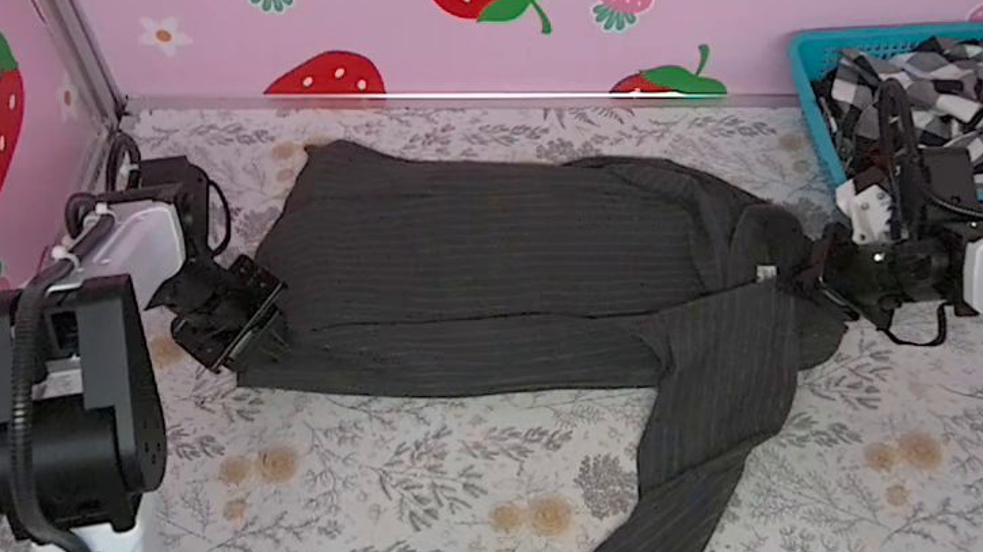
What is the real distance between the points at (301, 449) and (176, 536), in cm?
13.1
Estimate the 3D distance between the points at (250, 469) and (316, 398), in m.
0.091
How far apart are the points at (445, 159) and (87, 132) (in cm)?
46.7
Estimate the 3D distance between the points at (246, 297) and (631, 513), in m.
0.401
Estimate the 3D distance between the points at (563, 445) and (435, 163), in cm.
37.9
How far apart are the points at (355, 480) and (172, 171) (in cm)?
32.9
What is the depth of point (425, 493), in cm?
91.9
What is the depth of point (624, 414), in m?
0.967
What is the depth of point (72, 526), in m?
0.567
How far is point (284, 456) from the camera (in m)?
0.942
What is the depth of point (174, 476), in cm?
92.6
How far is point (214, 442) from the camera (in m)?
0.951
